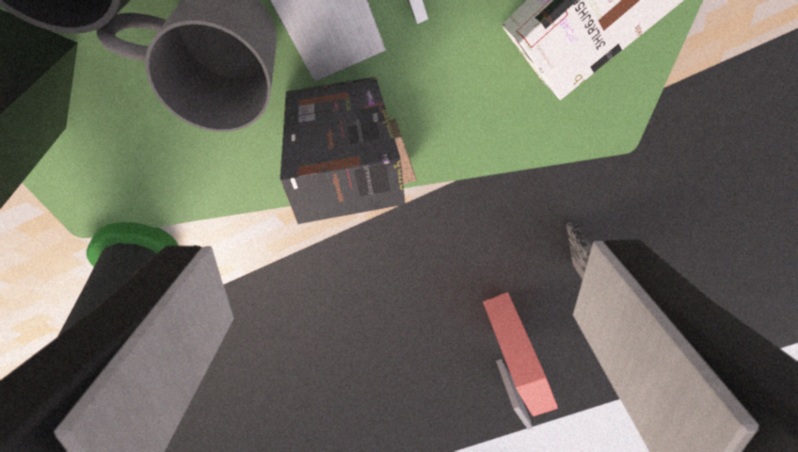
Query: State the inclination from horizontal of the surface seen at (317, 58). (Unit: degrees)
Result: 0 degrees
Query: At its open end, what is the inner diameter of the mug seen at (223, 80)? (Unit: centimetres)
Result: 7.1 cm
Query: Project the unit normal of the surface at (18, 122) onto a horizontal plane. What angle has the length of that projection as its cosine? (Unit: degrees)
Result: 0 degrees
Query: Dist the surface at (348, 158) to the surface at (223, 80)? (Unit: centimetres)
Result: 14.8 cm
